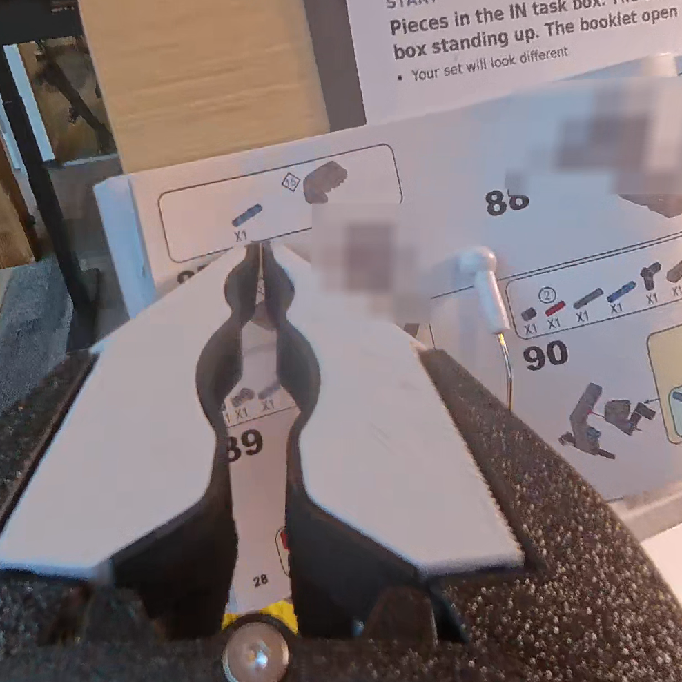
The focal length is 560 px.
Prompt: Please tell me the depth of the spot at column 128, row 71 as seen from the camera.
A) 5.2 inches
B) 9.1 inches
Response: A) 5.2 inches

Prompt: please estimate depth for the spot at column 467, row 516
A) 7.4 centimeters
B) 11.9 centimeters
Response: A) 7.4 centimeters

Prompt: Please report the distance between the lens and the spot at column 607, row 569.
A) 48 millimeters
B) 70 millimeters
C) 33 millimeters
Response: B) 70 millimeters

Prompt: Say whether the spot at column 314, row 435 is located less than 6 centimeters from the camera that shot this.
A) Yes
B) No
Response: B) No

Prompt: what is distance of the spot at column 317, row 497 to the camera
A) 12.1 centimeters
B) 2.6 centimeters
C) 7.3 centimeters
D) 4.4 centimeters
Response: C) 7.3 centimeters

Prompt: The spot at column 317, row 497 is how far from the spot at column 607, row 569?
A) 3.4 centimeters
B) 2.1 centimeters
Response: A) 3.4 centimeters

